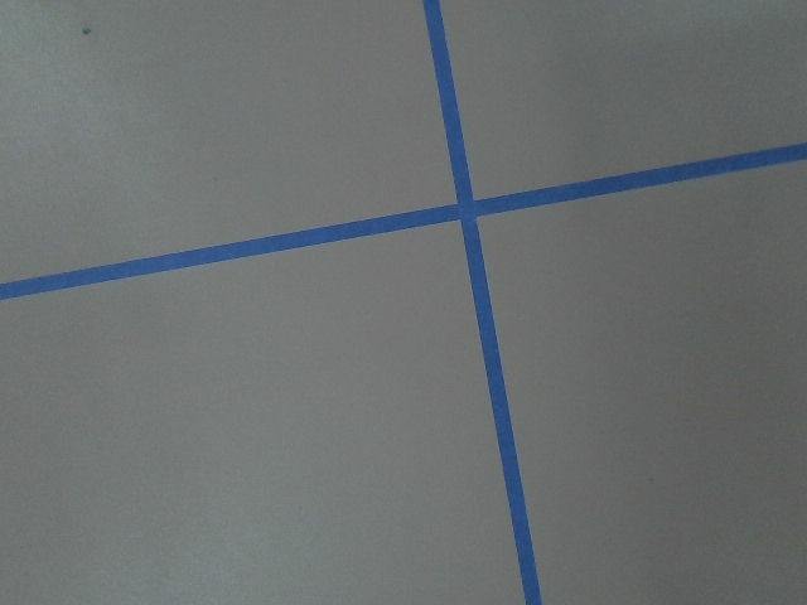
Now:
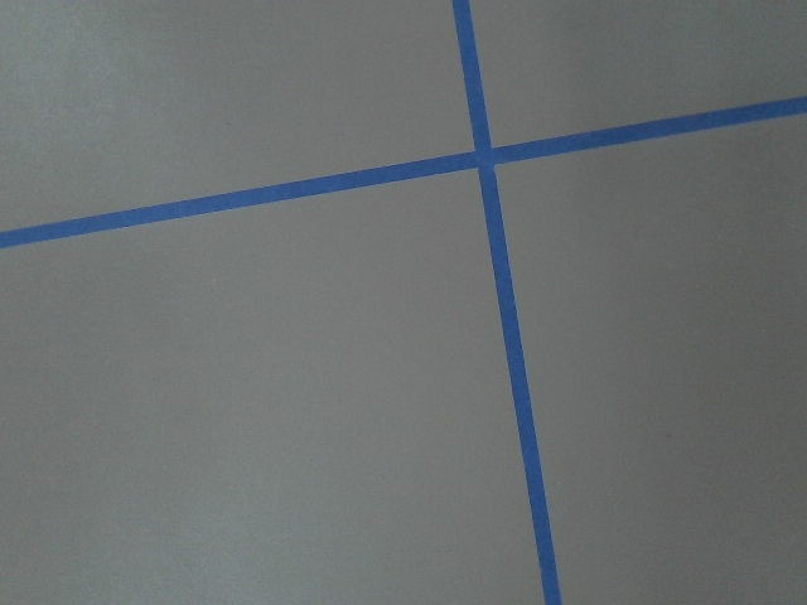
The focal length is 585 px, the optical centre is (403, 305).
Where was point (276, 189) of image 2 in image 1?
[264, 242]
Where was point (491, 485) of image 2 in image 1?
[478, 529]
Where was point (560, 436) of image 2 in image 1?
[545, 479]
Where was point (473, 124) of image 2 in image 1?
[455, 177]
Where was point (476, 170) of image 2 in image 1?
[458, 222]
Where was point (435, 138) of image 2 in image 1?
[419, 190]
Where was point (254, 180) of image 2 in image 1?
[242, 233]
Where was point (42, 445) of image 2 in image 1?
[34, 496]
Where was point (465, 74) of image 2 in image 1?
[447, 129]
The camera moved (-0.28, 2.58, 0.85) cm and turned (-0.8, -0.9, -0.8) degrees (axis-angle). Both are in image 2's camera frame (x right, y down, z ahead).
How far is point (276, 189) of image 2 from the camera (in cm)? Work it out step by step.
In image 1: (264, 242)
Lens distortion: small
Corrected for the turn = (264, 242) rotated by (0.8, 0.9, 0.8) degrees = (274, 232)
Disparity in y = 232 - 189 = 43 px
Pixels from centre = 232 - 305 = -73 px
Depth = (focal length × move down - pixels from centre × move ahead) / disparity = (585 × 2.58 - (-73) × 0.85) / 43 = (1509.3 - (-62.05)) / 43 = 1571.35 / 43 = 36.5 cm
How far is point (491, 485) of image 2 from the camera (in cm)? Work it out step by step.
In image 1: (478, 529)
Lens distortion: small
Corrected for the turn = (478, 529) rotated by (0.8, 0.9, 0.8) degrees = (484, 521)
Disparity in y = 521 - 485 = 36 px
Pixels from centre = 521 - 305 = 216 px
Depth = (focal length × move down - pixels from centre × move ahead) / disparity = (585 × 2.58 - 216 × 0.85) / 36 = (1509.3 - 183.6) / 36 = 1325.7 / 36 = 36.8 cm
